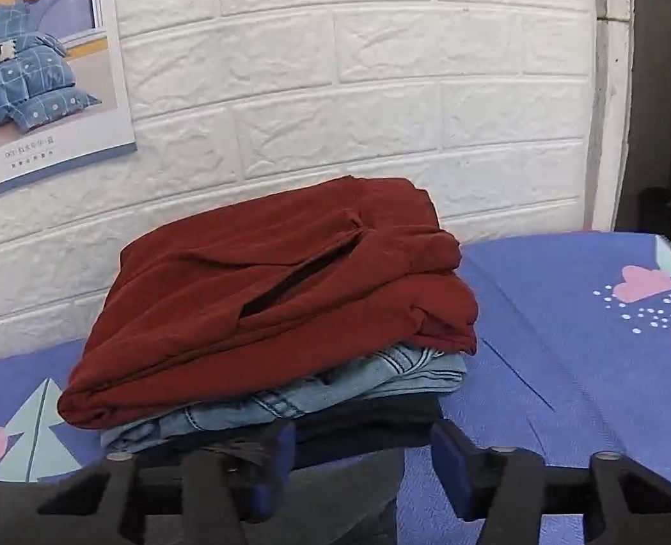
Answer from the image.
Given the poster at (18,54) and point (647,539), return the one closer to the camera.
point (647,539)
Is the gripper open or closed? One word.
Open
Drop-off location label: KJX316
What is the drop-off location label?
The drop-off location label is KJX316.
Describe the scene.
A stack of folded clothes, with a dark red garment on top of denim and darker items, sits on a blue patterned sheet. Behind it is a white brick-patterned wall with part of a poster at the left. Dark gripper parts are visible along the bottom edge.
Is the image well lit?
Yes, the scene is evenly lit and the clothes are easy to see.
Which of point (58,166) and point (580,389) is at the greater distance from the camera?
point (58,166)
